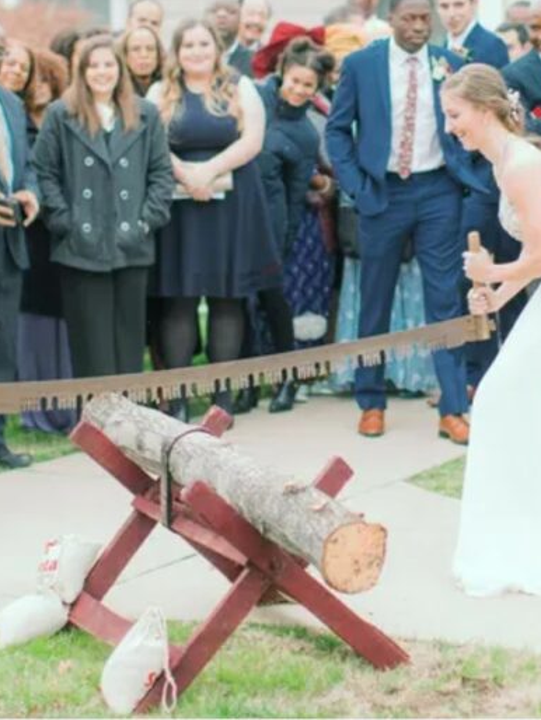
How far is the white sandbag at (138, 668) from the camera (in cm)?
596.9
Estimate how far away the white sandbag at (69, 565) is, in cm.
678.5
